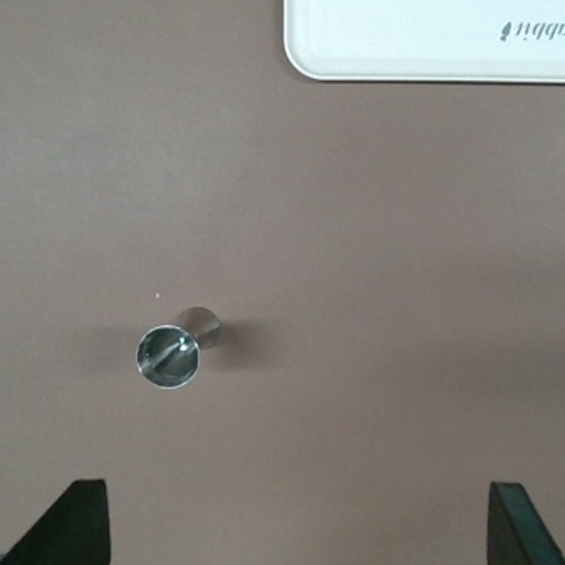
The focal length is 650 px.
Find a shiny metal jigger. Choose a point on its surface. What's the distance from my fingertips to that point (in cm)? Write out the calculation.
Where the fingertips would meet: pixel (298, 521), depth ≈ 16.4 cm
Shiny metal jigger: pixel (168, 352), depth ≈ 48.9 cm
Forward = object depth - fingertip depth = 48.9 - 16.4 = 32.5 cm
Right of the fingertips ≈ -11.8 cm
Down from the fingertips ≈ -0.4 cm
Distance = √(forward² + right² + down²) = √(32.5² + (-11.8)² + (-0.4)²) = 34.6 cm
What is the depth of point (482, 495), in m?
0.618
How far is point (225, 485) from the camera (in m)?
0.612
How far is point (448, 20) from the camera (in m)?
0.567
